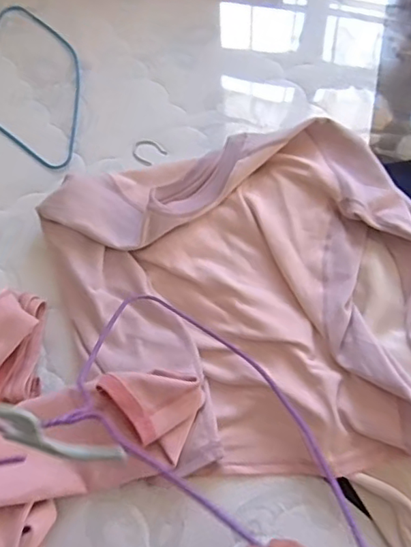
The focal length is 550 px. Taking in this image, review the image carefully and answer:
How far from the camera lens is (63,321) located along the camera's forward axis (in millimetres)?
720

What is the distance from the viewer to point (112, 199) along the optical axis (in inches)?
27.99

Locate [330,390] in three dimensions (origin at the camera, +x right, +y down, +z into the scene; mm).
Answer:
(141, 128, 632)

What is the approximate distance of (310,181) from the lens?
723mm

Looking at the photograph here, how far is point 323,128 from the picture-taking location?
733 mm

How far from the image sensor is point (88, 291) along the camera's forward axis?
2.294 ft

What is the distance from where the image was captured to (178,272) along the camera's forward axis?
722 millimetres

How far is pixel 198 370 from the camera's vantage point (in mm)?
675

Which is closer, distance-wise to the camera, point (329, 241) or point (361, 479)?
point (361, 479)

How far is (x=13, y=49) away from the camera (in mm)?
894

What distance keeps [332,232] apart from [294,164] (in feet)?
0.356

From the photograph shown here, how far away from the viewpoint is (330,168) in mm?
715

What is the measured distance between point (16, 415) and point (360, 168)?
1.805 feet

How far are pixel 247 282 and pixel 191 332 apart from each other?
95mm

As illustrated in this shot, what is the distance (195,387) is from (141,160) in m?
0.362

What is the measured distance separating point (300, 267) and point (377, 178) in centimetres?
15.5

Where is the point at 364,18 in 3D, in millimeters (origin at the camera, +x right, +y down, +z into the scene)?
(272, -440, 905)

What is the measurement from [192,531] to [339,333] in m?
0.273

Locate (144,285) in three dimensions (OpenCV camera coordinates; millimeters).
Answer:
(-80, 12, 714)
